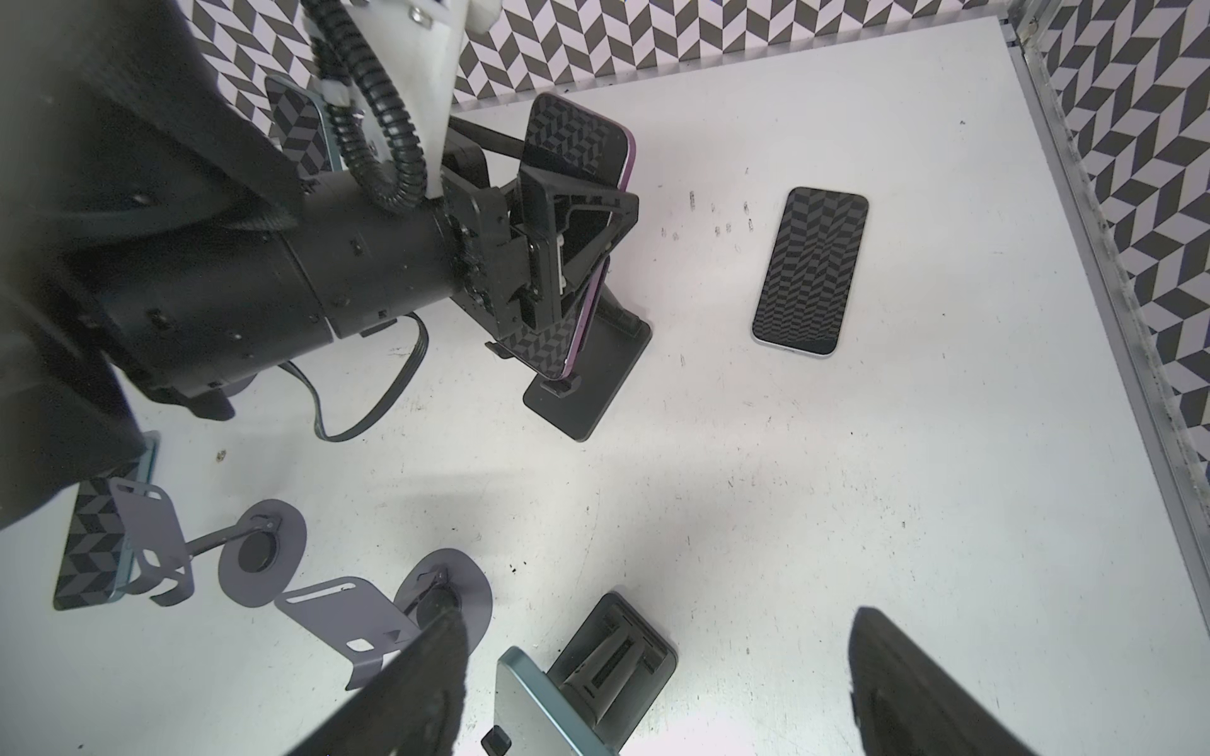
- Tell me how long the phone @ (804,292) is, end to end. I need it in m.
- Approximately 0.154 m.
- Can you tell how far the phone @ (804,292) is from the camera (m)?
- Approximately 0.368 m.
